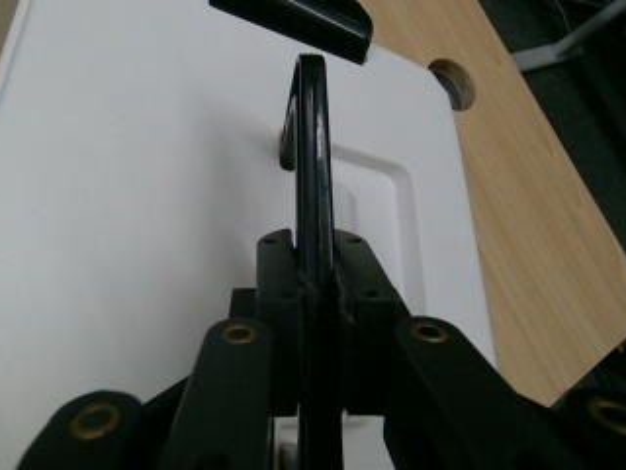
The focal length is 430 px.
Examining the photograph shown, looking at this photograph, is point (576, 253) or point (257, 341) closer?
point (257, 341)

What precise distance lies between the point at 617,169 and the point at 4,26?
176.4 centimetres

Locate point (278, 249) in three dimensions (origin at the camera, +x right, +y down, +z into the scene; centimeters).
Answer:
(-0.8, 0.3, 9.7)

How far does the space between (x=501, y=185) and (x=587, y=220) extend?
0.098 metres

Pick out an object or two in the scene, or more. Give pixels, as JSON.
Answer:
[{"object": "black clip", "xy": [294, 22]}]

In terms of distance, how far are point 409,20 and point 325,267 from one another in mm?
355

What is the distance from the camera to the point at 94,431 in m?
0.052

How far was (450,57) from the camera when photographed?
1.267ft

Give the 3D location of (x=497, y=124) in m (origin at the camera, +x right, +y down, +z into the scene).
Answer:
(0.161, -0.097, 0.388)

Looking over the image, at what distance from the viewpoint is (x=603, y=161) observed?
1.495 metres

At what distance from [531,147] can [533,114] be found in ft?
0.120

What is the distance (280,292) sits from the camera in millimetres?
79

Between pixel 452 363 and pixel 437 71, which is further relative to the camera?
pixel 437 71

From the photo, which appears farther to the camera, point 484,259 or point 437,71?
point 437,71

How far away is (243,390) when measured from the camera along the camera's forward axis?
0.057 meters

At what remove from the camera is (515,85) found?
1.351 ft

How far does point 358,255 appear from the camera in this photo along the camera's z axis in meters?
0.093

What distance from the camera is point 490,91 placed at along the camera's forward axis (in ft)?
1.298
